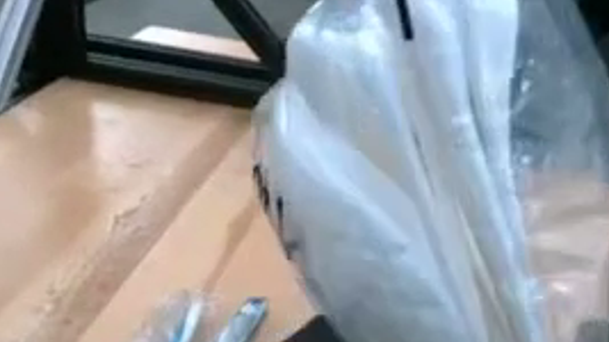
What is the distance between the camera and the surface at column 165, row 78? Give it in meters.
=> 0.668 meters
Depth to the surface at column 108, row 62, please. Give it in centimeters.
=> 67.9 centimeters
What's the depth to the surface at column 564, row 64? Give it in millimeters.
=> 91 millimeters
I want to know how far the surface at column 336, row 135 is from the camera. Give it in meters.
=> 0.091 meters
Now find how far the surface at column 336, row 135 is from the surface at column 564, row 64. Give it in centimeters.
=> 3.0 centimeters
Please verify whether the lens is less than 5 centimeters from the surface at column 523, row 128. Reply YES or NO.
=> NO
